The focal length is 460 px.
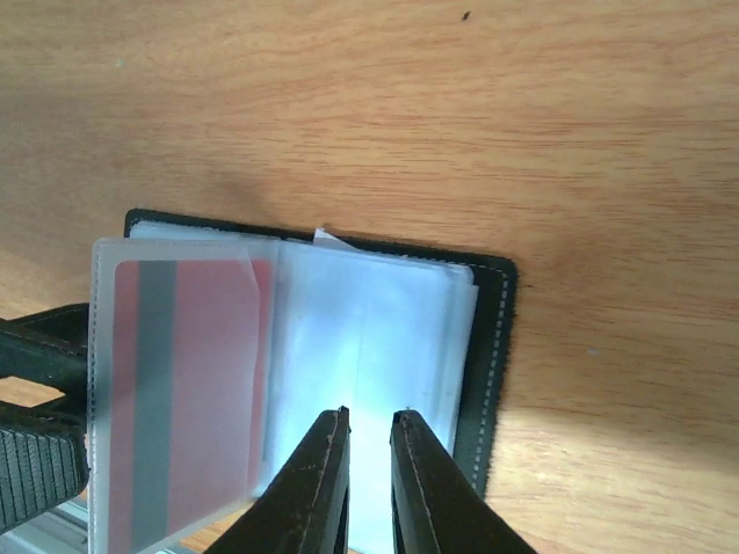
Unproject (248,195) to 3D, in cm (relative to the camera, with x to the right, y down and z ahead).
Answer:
(-4.4, -3.0, 16.8)

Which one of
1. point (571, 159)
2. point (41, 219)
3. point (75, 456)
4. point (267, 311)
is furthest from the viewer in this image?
point (41, 219)

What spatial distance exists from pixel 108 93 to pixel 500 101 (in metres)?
0.164

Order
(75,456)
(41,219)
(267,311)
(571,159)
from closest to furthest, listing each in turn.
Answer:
(75,456) < (571,159) < (267,311) < (41,219)

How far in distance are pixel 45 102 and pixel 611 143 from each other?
23.6cm

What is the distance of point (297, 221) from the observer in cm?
16.0

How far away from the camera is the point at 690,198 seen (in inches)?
4.57

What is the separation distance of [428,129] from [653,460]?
114 mm

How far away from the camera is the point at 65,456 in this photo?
89 millimetres

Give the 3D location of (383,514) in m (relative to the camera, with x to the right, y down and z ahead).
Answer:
(0.004, 0.074, 0.143)

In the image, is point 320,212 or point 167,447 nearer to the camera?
point 167,447

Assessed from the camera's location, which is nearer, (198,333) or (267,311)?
(198,333)

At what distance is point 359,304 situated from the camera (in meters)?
0.142

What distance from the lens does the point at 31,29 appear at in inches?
8.21

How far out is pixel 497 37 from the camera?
13.1 centimetres

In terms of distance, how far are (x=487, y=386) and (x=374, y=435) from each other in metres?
0.038

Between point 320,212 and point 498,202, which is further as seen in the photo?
point 320,212

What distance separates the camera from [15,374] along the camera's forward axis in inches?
4.59

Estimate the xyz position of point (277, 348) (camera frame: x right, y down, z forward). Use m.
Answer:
(-0.032, 0.025, 0.158)

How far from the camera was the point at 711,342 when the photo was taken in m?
0.116

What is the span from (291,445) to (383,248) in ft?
0.246

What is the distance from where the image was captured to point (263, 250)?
15.4cm

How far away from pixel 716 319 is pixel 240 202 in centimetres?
15.1
